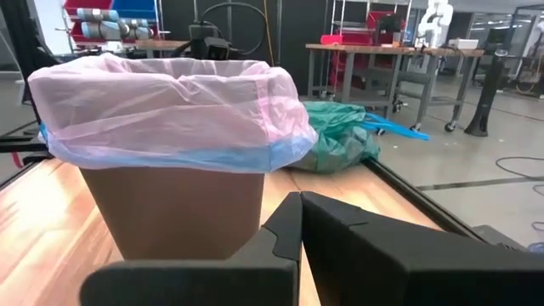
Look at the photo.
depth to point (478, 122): 3.42 m.
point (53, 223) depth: 0.41 m.
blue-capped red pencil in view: Nope.
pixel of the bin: (174, 213)
